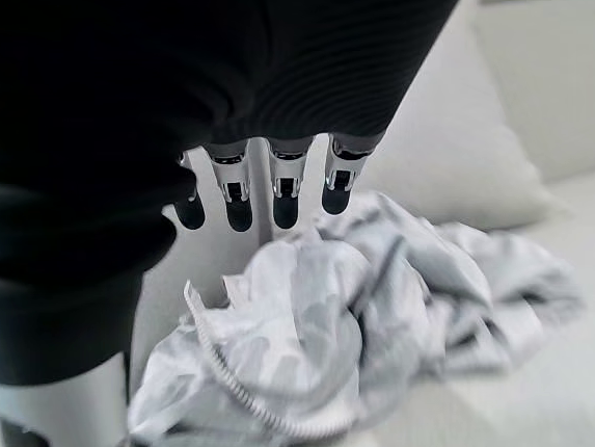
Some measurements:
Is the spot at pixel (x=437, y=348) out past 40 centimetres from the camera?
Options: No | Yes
No
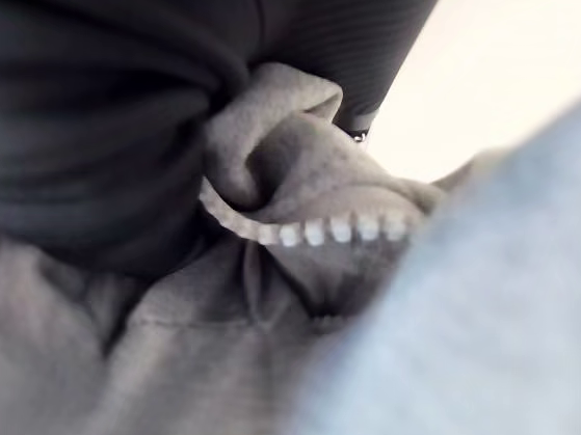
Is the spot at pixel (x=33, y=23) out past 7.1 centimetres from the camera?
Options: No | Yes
No
